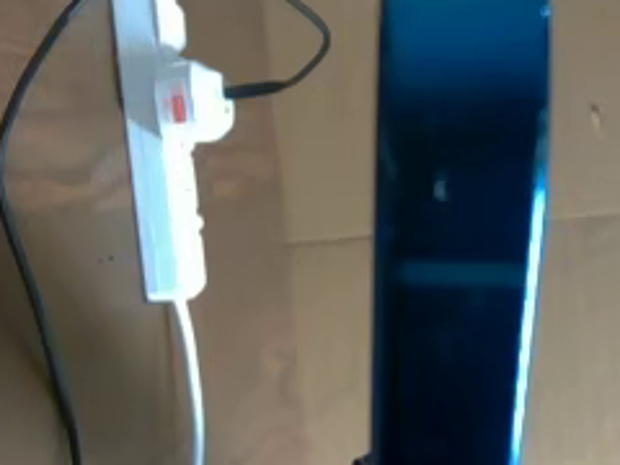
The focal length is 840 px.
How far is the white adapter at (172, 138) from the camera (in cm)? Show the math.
Physical size ≈ 6.2 cm
Edge pixels: (127, 144), (224, 133)
Apparent size = √((224 - 127)² + (144 - 133)²) = 98 px
Distance from the camera = focal length · physical size / apparent size = 840 · 6.2 / 98 = 53.1 cm
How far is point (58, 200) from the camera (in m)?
0.44
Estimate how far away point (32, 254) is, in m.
0.41
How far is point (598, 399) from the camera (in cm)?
95.4
